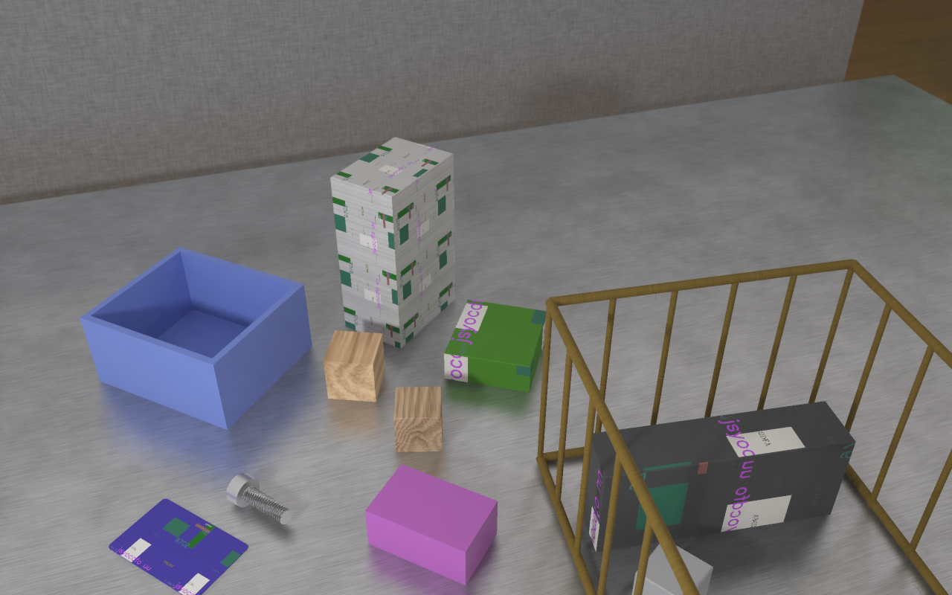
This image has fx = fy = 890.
What's the difference between how far pixel column 512, row 198 is and how far the box at column 722, row 472 is from the camera? (in cm) Number only.
43.7

the camera and the cube at column 355, row 366 less than 96 centimeters apart? Reply YES or NO.
YES

From the camera, how far is the bolt at column 251, row 494? (in cm) Number only.
65.3

Estimate depth: the bin at column 204, row 324. (in cm) Number only.
84.1

distance camera pixel column 829, row 494
(in cm) Number only.
64.5

I want to know how far pixel column 835, row 24 is from the camera. (in cm) Number only.
141.4

How far back from the lens is pixel column 654, row 584? (in cm) Number only.
56.7

what depth is pixel column 599, row 584 at
(in cm) Number only.
56.8

